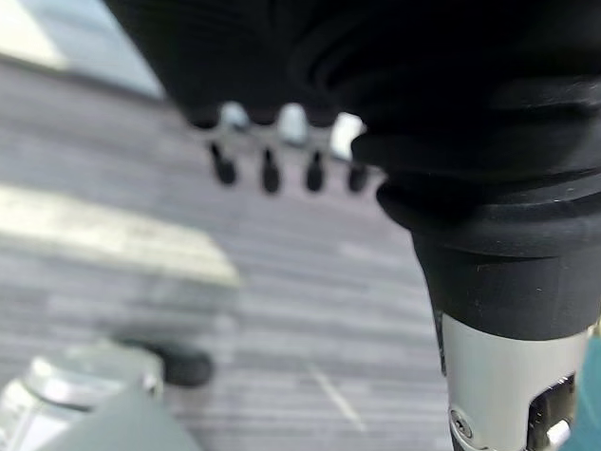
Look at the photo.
From the surface at (356, 310) to the surface at (159, 179) it is 44.2 cm.
In this image, the depth of the surface at (133, 26) is roughly 10.7 cm.
The distance of the surface at (151, 426) from the surface at (497, 219) is about 31.4 cm.
distance from the surface at (533, 171) to the surface at (133, 26) is roughly 12.8 cm
In camera coordinates, the surface at (159, 179) has a depth of 52.4 cm.
Subtracting the depth of the surface at (533, 171) from that of the surface at (151, 426) gives 19.4 cm.
Between the surface at (497, 219) and the surface at (356, 310), the one that comes first in depth is the surface at (497, 219).
